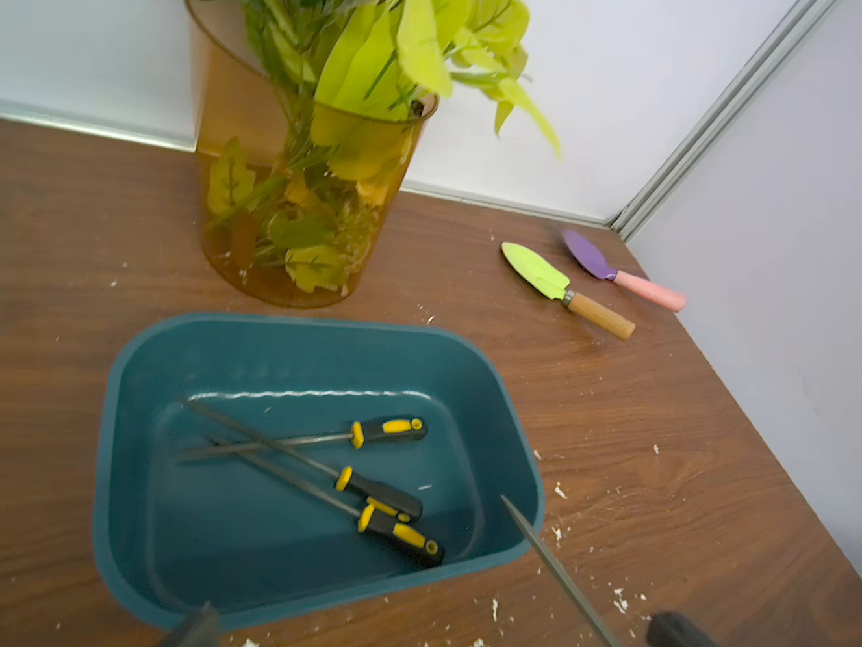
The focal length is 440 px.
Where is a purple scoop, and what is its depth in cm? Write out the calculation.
Location: (585, 250)
Endpoints: (563, 231), (612, 280)
Size in pixels = √((612 - 563)² + (280 - 231)²) = 69 px
True size ≈ 9.8 cm
Distance = focal length · true size / size in pixels = 440 · 9.8 / 69 = 62.5 cm
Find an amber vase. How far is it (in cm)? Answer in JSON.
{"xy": [304, 166], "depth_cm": 29.6}
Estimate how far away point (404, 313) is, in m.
0.43
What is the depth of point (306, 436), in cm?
30.9
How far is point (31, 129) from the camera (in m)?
0.37
